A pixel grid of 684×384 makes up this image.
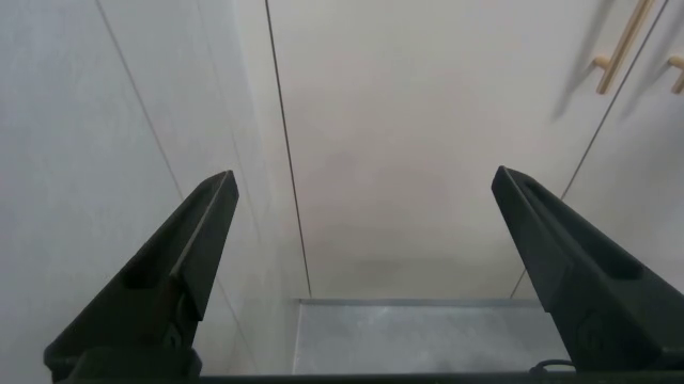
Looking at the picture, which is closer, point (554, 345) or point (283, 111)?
point (283, 111)

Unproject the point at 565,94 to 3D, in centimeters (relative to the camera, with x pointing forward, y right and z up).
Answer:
(45.3, 29.4, 13.4)

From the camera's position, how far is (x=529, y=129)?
48.9 cm

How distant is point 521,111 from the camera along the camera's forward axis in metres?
0.47

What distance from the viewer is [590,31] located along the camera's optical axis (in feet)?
1.31

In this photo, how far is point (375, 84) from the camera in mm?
447

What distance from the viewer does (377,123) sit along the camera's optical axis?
0.48 m

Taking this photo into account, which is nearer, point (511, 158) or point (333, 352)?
point (511, 158)

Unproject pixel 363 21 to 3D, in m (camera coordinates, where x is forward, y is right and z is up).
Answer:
(0.397, 0.026, 0.200)

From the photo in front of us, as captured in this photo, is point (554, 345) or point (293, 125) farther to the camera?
point (554, 345)

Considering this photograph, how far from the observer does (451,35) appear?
40.6 centimetres

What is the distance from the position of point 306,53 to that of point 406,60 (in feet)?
0.40

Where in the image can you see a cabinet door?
(429,160)

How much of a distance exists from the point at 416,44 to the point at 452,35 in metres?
0.04

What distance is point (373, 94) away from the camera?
455 millimetres

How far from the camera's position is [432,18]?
1.293 feet

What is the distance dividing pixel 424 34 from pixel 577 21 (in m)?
0.17

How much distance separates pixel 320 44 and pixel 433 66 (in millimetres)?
142
